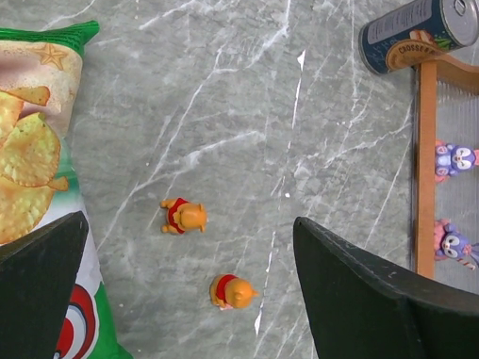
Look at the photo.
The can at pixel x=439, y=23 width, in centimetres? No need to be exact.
7
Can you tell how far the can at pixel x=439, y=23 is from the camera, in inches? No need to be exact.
15
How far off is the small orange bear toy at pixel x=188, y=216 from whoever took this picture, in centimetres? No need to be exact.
30
